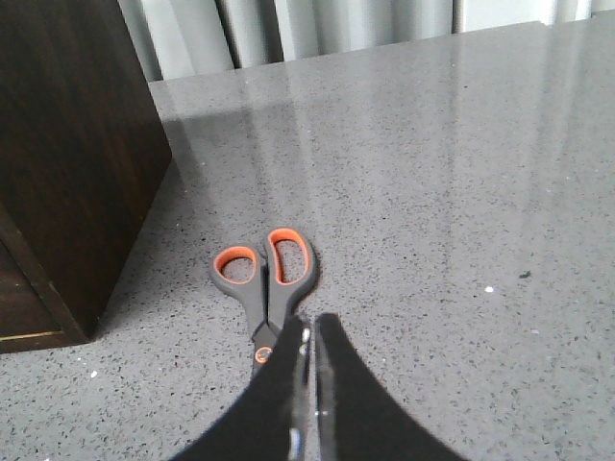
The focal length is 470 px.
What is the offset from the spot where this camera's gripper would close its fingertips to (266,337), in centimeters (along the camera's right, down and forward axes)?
(-2.8, 3.9, 16.9)

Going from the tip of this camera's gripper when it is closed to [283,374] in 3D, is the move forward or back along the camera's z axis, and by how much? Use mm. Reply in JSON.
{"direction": "back", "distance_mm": 33}

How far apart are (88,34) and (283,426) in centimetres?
36.6

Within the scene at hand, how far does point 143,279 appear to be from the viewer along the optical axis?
35.8cm

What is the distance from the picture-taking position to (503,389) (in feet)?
0.809

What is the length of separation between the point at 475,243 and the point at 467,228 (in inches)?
0.72

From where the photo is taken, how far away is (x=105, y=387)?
0.284 metres

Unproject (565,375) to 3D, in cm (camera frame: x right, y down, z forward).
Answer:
(13.3, 8.1, 24.8)

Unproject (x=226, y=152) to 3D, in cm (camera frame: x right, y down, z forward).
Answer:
(-9.2, -7.4, 51.2)

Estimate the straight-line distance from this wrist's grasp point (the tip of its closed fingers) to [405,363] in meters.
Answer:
0.167

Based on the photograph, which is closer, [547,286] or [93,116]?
[547,286]

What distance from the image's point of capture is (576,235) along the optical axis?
12.97 inches

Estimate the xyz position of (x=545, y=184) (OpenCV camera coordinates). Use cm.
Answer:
(18.8, -2.9, 38.1)

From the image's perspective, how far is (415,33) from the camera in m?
0.709

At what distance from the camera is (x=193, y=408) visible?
0.868 feet

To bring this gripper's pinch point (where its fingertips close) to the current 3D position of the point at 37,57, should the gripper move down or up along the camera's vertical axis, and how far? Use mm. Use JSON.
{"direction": "up", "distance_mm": 130}

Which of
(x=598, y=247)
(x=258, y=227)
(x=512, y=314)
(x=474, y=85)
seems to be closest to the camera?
(x=512, y=314)

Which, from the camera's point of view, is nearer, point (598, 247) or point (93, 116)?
point (598, 247)

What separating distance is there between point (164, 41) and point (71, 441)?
590 millimetres

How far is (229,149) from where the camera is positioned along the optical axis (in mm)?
515

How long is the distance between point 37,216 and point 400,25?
0.603 m

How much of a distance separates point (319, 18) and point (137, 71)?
1.173ft

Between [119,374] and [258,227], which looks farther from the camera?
[258,227]

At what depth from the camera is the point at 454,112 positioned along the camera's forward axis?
19.87 inches

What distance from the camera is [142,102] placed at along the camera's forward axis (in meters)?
0.446

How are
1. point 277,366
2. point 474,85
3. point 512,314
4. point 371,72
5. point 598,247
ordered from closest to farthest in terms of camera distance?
1. point 277,366
2. point 512,314
3. point 598,247
4. point 474,85
5. point 371,72

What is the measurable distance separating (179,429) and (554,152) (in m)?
0.369
